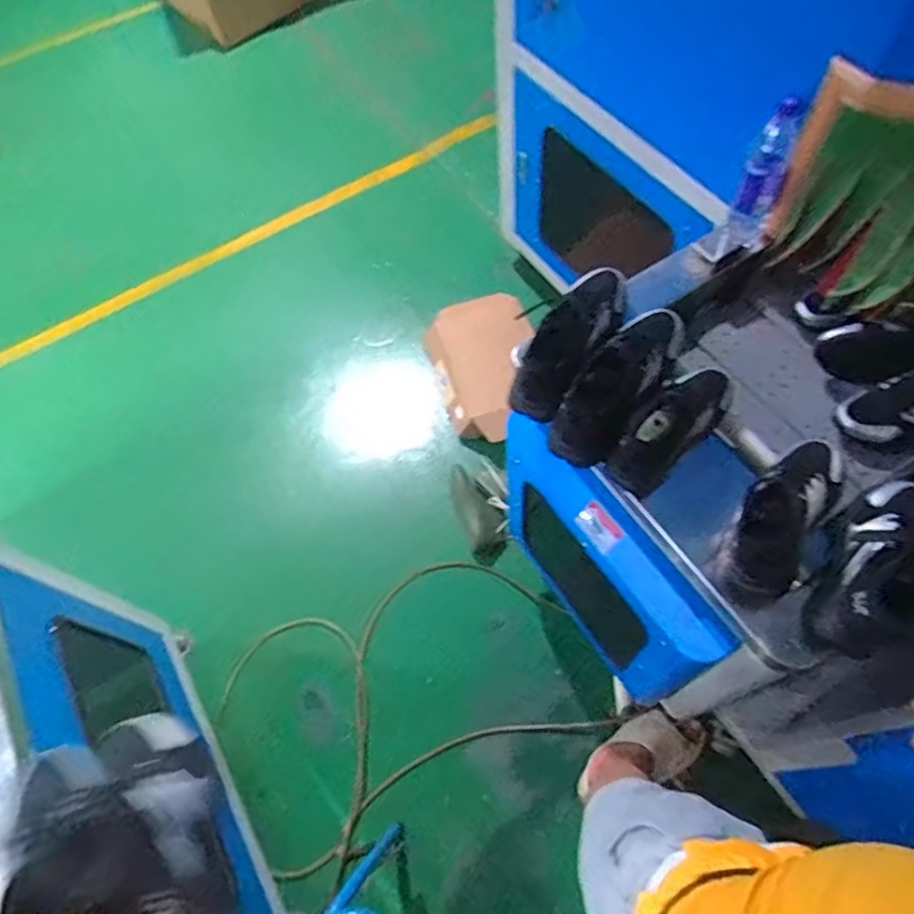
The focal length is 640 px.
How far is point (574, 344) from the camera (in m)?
0.89
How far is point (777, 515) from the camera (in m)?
0.75
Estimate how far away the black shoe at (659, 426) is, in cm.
86.6
